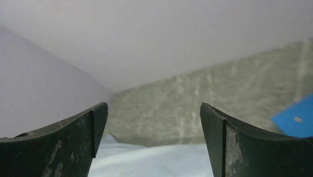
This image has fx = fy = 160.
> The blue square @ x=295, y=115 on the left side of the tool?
nope
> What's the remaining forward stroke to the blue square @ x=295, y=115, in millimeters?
66mm
